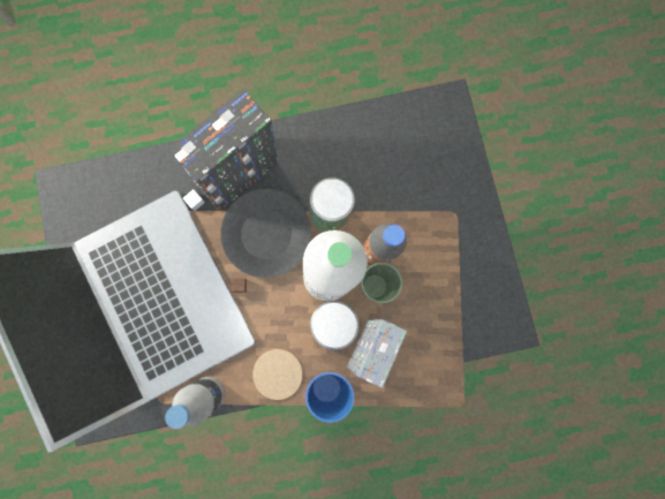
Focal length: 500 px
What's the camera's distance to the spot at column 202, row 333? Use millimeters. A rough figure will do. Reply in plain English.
Estimated at 880 mm.

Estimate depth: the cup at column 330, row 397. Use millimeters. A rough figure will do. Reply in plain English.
886 mm.

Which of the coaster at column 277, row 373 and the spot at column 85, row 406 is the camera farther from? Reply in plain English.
The coaster at column 277, row 373 is the farther one.

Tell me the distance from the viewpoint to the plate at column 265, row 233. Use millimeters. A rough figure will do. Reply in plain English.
About 923 mm from the camera.

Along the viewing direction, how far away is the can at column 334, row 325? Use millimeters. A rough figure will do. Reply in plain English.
I'd say 874 mm.

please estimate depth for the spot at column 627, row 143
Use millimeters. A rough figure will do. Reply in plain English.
Estimated at 1870 mm.

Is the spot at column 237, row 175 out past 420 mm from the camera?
Yes

